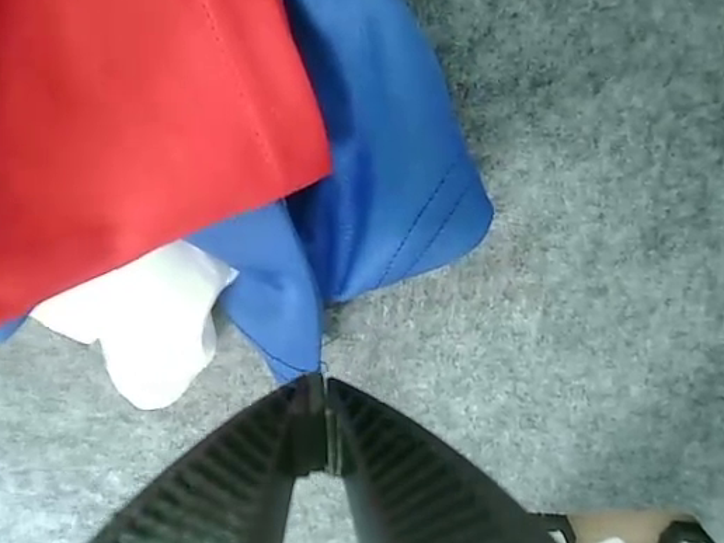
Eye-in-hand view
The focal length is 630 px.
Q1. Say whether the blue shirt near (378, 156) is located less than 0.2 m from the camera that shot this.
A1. yes

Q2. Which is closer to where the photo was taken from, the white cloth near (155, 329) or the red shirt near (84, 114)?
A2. the red shirt

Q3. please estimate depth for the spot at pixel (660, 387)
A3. 0.224 m from the camera.

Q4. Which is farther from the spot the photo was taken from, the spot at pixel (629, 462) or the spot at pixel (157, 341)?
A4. I think the spot at pixel (629, 462).

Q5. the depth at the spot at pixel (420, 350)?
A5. It's roughly 0.224 m from the lens.

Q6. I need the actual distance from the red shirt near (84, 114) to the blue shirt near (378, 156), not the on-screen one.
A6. Approximately 0.073 m.

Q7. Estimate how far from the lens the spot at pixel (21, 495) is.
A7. About 0.250 m.

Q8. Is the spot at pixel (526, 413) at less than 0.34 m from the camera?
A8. yes

